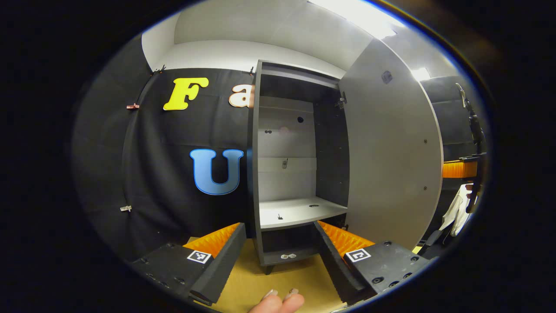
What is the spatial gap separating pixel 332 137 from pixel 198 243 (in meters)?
0.652

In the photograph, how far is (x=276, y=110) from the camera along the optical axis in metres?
0.730

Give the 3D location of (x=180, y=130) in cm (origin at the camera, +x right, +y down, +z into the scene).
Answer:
(-58.4, -19.1, 67.9)

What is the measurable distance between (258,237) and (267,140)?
0.504m

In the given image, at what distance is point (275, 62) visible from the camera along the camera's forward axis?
0.421m

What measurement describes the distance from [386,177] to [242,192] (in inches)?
28.70

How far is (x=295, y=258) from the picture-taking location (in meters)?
0.405

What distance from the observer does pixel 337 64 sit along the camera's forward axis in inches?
62.72

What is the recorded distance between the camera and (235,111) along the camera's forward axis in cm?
83.3

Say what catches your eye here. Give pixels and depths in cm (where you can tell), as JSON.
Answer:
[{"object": "table", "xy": [256, 282]}, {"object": "open cabinet", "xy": [296, 174], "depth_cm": 71.9}, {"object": "hinges", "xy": [341, 101], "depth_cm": 51.6}]

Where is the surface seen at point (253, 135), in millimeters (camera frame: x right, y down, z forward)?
(-66, -69, 371)

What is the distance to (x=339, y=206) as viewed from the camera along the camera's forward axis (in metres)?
0.514

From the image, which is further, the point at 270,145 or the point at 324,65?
the point at 324,65

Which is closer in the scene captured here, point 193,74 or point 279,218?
point 279,218

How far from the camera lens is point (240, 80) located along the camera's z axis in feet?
2.887

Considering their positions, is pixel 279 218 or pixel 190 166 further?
pixel 190 166

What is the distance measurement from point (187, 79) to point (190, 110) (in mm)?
320

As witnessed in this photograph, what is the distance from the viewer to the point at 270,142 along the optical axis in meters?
0.700
